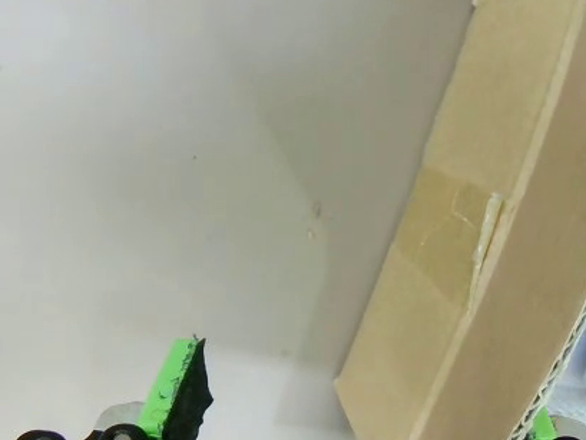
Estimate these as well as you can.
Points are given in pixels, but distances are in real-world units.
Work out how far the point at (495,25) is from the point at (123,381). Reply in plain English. It's about 29.0 cm.
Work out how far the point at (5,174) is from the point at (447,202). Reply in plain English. It's about 23.0 cm.
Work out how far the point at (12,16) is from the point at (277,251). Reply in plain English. It's about 19.4 cm.
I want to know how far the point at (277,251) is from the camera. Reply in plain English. That's 28.9 cm.
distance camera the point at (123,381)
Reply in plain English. 29.6 cm.
